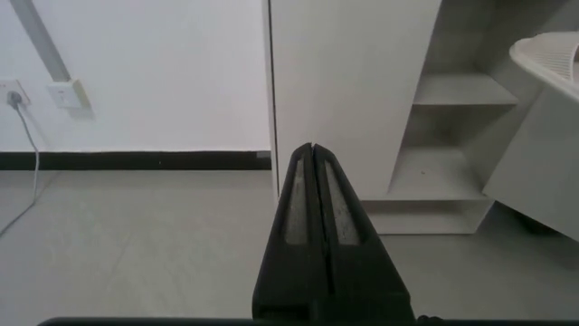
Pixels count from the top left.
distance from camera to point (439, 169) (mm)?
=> 784
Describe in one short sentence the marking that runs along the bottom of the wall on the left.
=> A dark black strip runs along the base of the white wall.
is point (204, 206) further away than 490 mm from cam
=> yes
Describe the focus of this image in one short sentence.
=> The image is slightly soft and blurry.
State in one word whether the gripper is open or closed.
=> Closed
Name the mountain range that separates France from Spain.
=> The Pyrenees
